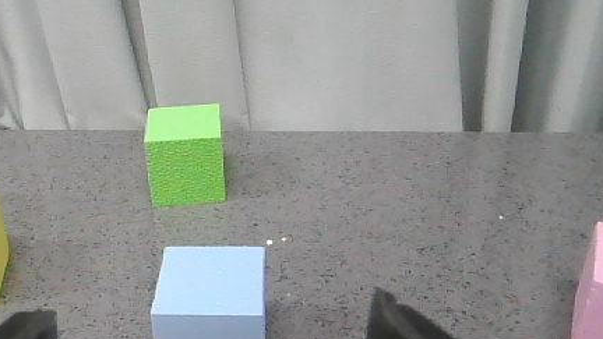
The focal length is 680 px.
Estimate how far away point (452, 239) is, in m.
0.496
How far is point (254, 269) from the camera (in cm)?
38.5
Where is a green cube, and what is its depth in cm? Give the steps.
Position in the image: (184, 147)
Endpoints: (181, 107), (188, 203)
Size in pixels = √((188 - 181)² + (203 - 107)²) = 96 px
True size ≈ 8.0 cm
Depth = focal length × true size / size in pixels = 680 × 8.0 / 96 = 56.7 cm
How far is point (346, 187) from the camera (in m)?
0.564
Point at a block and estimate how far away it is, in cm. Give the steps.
Position in the image: (210, 292)
Endpoints: (152, 320), (264, 320)
Size in pixels = 264 - 152 = 112 px
True size ≈ 5.9 cm
Depth = focal length × true size / size in pixels = 680 × 5.9 / 112 = 35.8 cm
